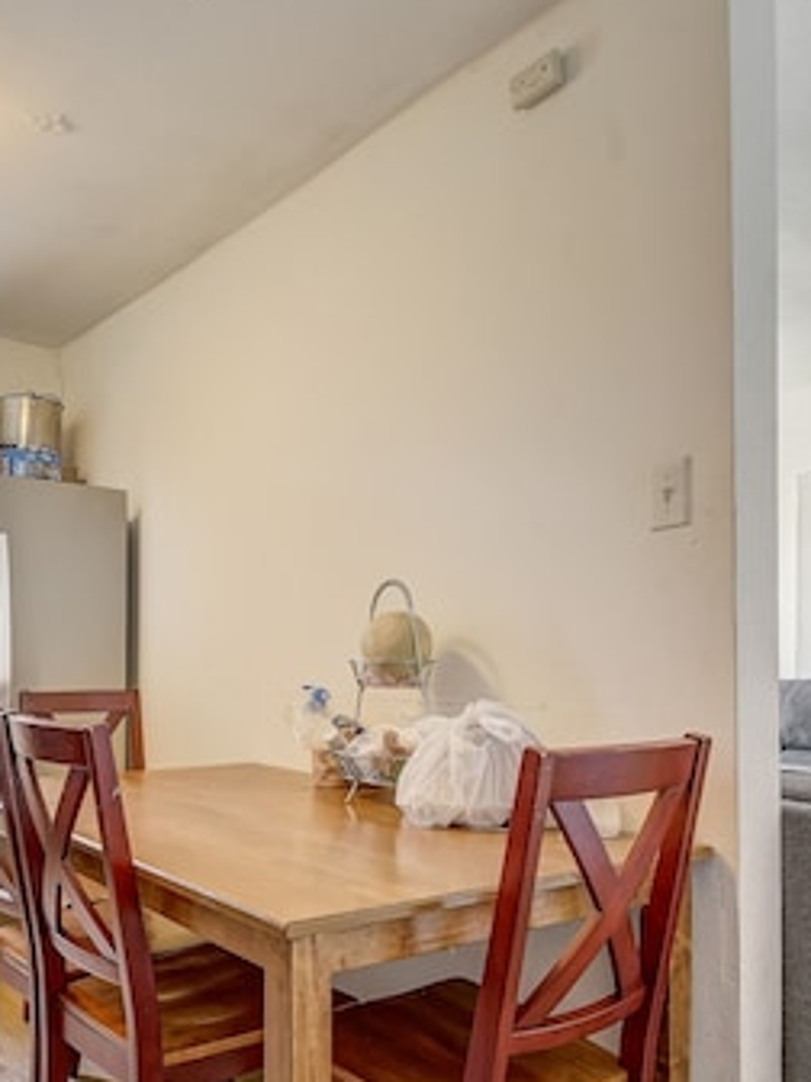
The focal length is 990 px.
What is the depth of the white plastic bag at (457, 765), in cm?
187.5
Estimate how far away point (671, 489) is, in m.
1.833
